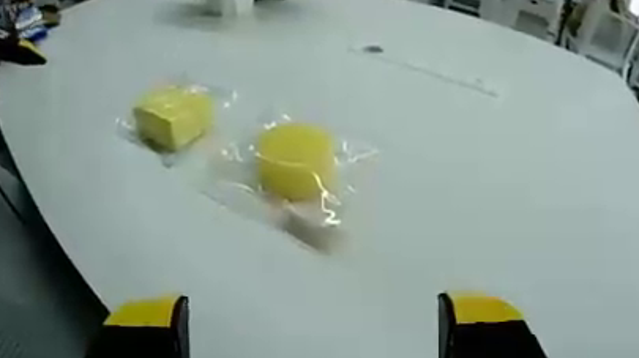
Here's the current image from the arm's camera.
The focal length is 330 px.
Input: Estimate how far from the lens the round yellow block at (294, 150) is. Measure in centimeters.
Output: 30
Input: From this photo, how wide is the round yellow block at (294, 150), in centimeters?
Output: 7
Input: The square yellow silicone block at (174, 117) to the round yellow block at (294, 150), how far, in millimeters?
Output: 146
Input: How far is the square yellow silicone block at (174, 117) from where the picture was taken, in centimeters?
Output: 34
